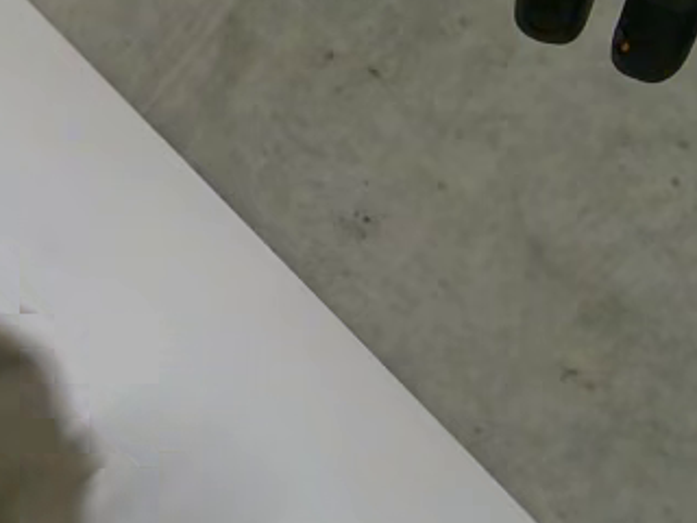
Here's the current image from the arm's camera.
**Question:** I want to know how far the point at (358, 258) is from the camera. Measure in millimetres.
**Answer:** 721

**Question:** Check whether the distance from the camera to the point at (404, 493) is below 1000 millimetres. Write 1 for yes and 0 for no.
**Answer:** 1

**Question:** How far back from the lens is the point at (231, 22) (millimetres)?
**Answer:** 718

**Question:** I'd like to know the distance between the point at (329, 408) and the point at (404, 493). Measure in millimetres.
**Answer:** 79

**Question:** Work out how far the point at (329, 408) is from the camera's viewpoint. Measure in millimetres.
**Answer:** 622

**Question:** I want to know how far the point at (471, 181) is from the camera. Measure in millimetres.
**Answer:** 683

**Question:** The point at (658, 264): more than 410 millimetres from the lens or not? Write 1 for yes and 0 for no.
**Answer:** 1

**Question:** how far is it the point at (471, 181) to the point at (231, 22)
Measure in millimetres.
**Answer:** 240

